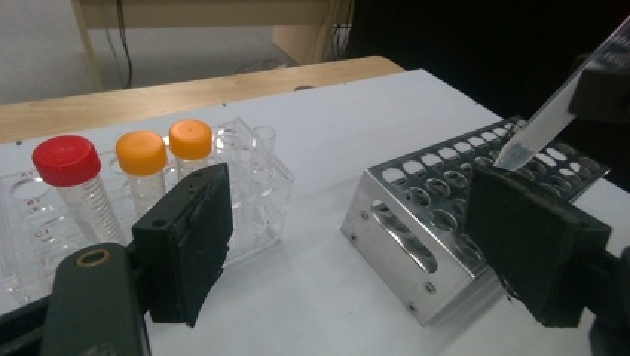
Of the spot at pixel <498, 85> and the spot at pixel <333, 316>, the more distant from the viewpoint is the spot at pixel <498, 85>.
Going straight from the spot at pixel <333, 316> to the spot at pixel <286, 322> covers 0.034 metres.
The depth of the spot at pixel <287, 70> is 0.545 metres.
